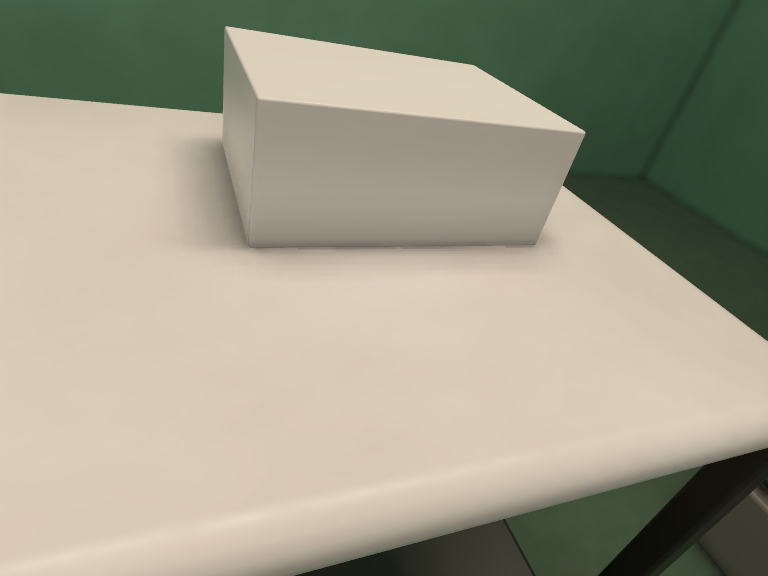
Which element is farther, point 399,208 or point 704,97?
point 704,97

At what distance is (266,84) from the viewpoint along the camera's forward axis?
29.6cm

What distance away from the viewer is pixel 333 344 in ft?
0.90

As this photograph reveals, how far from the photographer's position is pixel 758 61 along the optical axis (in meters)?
2.35

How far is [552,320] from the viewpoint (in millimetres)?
337

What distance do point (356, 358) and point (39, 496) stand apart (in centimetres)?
14.6

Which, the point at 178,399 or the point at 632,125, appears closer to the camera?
the point at 178,399

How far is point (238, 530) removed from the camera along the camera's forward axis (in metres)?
0.18

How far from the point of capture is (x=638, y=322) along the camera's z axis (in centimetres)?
35.8

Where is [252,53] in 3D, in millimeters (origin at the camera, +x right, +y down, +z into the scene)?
(-93, -165, 349)

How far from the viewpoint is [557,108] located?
2452mm

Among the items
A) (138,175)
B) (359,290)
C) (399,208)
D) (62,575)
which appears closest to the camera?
(62,575)

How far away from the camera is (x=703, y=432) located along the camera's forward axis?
28.3 centimetres

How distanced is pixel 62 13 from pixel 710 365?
2001 millimetres

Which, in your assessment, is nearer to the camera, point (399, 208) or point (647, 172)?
point (399, 208)

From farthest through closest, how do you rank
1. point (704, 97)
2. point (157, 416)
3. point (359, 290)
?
1. point (704, 97)
2. point (359, 290)
3. point (157, 416)

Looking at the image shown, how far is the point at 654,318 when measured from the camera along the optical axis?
36.7 centimetres

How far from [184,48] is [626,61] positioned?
2.02 metres

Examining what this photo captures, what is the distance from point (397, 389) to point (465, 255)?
0.16m

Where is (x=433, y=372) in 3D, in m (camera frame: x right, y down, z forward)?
(0.027, 0.046, 0.272)

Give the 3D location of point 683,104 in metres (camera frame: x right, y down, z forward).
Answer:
(1.626, -0.996, 2.693)

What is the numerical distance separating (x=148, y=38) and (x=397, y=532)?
195.9cm

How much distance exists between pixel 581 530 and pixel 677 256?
1.58 metres
